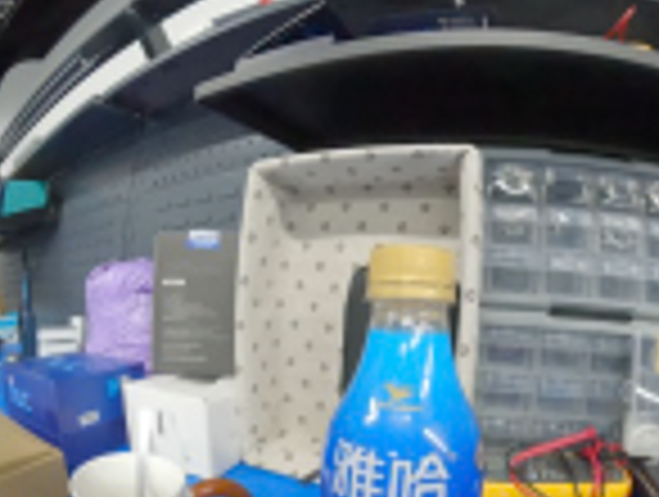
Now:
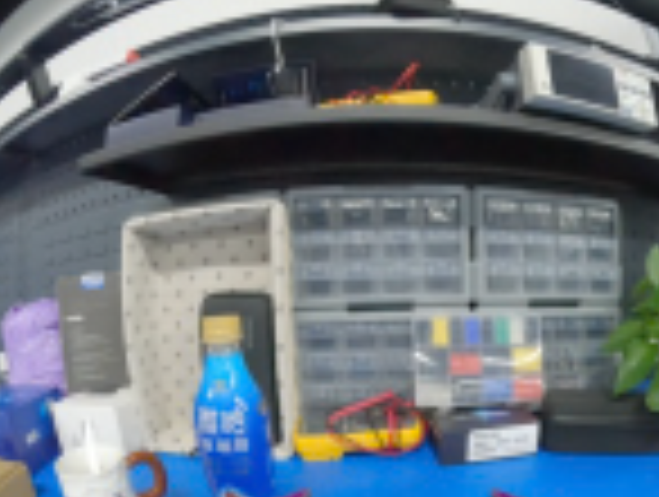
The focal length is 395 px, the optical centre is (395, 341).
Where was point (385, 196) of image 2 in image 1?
[601, 170]
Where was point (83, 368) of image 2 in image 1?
[177, 345]
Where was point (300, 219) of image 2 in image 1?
[493, 185]
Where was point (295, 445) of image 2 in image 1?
hidden
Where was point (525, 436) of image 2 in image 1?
out of view
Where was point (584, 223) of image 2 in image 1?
out of view
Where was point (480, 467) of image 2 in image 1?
out of view
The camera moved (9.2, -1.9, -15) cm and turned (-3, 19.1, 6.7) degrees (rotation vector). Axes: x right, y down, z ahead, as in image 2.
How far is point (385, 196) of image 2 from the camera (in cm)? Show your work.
In image 1: (601, 170)
Lens distortion: too large to triangulate
Estimated depth: about 56.8 cm
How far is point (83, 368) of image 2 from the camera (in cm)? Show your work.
In image 1: (177, 345)
Lens distortion: too large to triangulate
Estimated depth: about 49.6 cm
